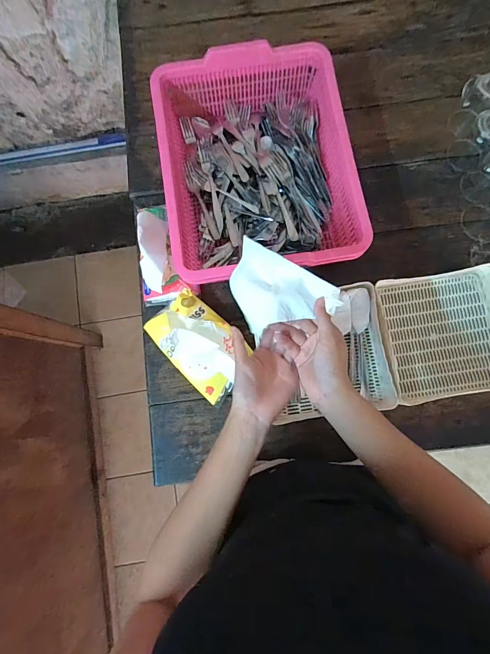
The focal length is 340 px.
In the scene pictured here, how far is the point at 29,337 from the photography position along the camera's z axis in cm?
89.7

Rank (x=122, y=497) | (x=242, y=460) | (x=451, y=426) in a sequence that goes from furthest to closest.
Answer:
(x=122, y=497), (x=451, y=426), (x=242, y=460)

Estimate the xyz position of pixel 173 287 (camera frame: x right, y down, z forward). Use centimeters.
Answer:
(-13.3, -7.3, 62.2)

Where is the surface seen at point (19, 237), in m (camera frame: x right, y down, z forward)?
(-0.975, -0.387, 1.457)

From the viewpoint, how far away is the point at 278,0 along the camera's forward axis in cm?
72.5

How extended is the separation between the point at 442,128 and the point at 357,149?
17.9 centimetres

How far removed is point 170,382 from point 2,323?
1.651ft

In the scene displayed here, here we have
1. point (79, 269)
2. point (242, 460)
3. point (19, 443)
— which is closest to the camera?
point (242, 460)

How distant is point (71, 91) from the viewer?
41.42 inches

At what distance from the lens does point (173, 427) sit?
0.600m

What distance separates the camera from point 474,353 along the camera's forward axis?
23.25 inches

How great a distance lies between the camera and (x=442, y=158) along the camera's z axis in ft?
2.143

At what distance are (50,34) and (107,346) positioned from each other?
95.4cm

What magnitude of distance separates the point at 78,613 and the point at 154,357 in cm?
76.7

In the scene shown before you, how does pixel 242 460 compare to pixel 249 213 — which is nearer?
pixel 242 460

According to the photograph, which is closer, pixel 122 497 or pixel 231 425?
pixel 231 425

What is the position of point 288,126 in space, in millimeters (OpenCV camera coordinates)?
(79, -363, 611)

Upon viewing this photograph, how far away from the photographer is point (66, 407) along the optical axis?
1039mm

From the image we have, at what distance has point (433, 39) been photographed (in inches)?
27.42

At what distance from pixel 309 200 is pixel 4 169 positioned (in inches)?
51.31

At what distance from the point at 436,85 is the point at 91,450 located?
1.335 metres

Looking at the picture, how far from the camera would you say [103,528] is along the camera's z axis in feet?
3.575

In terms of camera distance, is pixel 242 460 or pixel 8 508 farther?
pixel 8 508
